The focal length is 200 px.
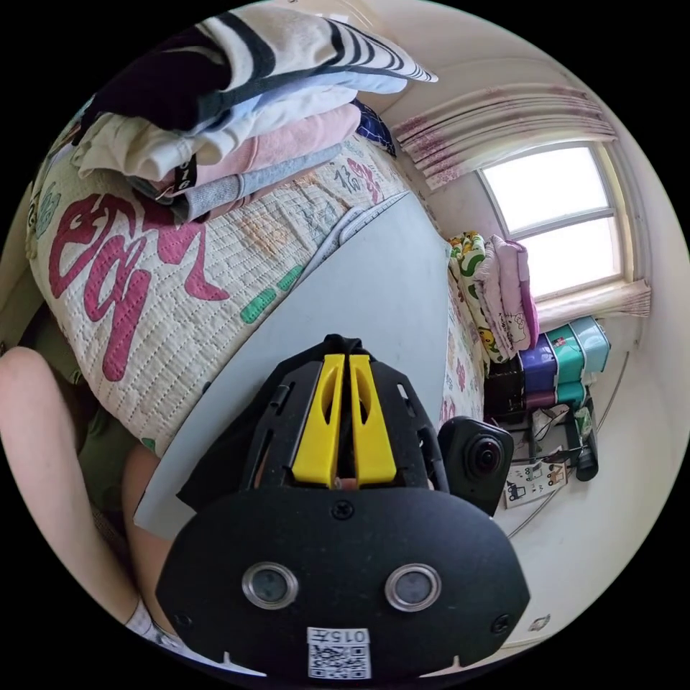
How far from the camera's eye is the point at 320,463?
6.3 centimetres

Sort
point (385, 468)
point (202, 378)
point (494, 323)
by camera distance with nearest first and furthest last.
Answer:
point (385, 468)
point (202, 378)
point (494, 323)

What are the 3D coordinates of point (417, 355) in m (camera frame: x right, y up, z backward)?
(0.182, -0.011, -0.508)

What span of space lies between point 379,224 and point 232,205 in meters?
0.431

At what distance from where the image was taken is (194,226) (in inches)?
7.09

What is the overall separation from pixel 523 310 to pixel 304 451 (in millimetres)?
1745

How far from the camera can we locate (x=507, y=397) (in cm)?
178.1

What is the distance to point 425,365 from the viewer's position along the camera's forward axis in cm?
53.9

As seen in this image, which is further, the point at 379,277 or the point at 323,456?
the point at 379,277

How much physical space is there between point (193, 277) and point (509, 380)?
2.396 metres

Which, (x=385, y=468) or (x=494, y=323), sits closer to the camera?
(x=385, y=468)

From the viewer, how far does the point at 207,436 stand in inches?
5.97

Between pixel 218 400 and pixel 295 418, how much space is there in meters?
0.137

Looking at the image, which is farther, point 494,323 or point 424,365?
point 494,323

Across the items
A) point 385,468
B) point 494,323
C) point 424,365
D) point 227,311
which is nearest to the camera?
point 385,468

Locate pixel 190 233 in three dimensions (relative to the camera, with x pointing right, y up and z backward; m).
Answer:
(-0.190, 0.143, -0.175)

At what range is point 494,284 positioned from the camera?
1.151 m

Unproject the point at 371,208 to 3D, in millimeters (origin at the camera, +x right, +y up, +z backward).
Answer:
(77, 443, -536)

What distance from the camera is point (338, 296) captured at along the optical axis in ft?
1.063

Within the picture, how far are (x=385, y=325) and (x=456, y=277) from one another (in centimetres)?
121.4

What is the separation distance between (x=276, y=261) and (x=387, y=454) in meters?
0.291

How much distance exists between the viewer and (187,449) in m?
0.135

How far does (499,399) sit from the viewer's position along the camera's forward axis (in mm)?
1829
